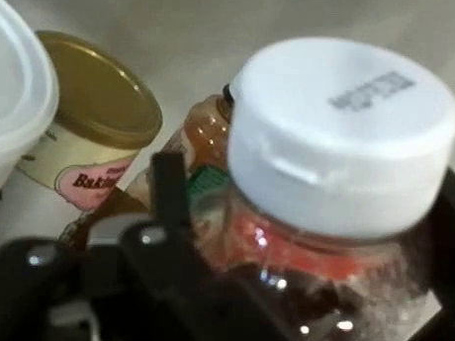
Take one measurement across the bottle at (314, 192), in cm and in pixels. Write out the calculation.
Real size ≈ 3.8 cm
Opposite edges: (231, 177), (426, 212)
Apparent size = sqrt((426 - 231)^2 + (212 - 177)^2) = 198 px
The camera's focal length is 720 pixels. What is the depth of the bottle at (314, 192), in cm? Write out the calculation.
Distance from the camera = focal length * real size / apparent size = 720 * 3.8 / 198 = 13.8 cm
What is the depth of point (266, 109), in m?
0.134
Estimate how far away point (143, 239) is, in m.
0.123
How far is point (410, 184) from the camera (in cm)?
13.3
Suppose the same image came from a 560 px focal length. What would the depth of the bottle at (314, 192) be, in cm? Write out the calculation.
Distance from the camera = focal length * real size / apparent size = 560 * 3.8 / 198 = 10.7 cm
